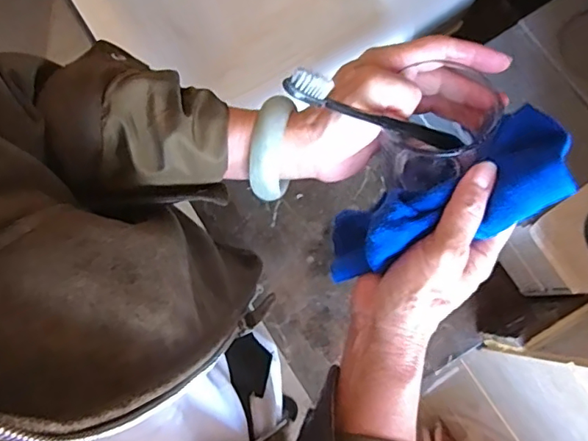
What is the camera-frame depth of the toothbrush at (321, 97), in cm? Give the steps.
Opposite edges: (285, 79), (463, 147)
Physical span across the view ≈ 11.2 cm
Span in the image = √((463 - 285)² + (147 - 79)²) = 191 px
Focal length ≈ 520 px
Depth = focal length × physical span / span in the image = 520 × 11.2 / 191 = 30.5 cm
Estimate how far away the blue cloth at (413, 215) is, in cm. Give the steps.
Opposite edges: (331, 271), (570, 137)
Physical span across the view ≈ 17.4 cm
Span in the image = √((570 - 331)² + (271 - 137)²) = 274 px
Depth = focal length × physical span / span in the image = 520 × 17.4 / 274 = 33.0 cm
